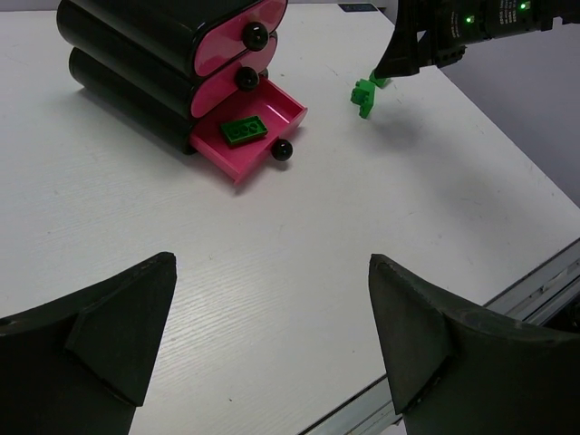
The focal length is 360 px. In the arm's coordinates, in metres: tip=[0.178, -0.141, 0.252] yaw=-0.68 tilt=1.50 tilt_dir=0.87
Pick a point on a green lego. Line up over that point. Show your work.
Green lego: at (240, 131)
Going straight down, the gripper lands at: (208, 377)
Gap right in the picture ~ 0.001 m
Gap up in the picture ~ 0.314 m
Picture right, in the arm's axes = (cos(yaw), sin(yaw)) = (cos(-0.68), sin(-0.68)) = (0.778, -0.629)
Picture up, in the arm's axes = (-sin(yaw), cos(yaw)) = (0.629, 0.778)
Move = gap right * picture right + gap up * picture up = 0.001 * (0.778, -0.629) + 0.314 * (0.629, 0.778) = (0.198, 0.244) m
Target = tip + move = (0.178, -0.141) + (0.198, 0.244) = (0.376, 0.103) m
Distance to move = sqrt(0.198**2 + 0.244**2) = 0.314 m
Lined up already (within 0.02 m)? 0.314 >= 0.02, so no
